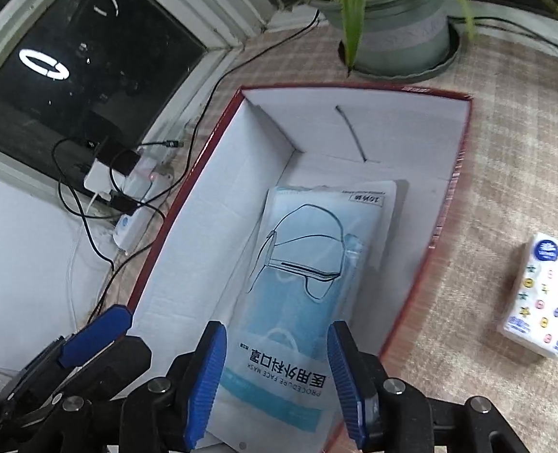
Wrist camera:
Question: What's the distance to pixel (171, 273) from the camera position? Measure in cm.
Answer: About 24.0 cm

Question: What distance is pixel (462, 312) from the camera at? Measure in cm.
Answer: About 18.0 cm

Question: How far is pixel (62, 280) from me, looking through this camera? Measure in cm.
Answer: About 37.8 cm

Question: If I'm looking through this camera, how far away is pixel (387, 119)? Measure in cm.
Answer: About 19.3 cm

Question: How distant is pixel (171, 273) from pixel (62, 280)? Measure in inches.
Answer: About 11.5 in

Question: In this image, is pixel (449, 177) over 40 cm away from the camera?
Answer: No

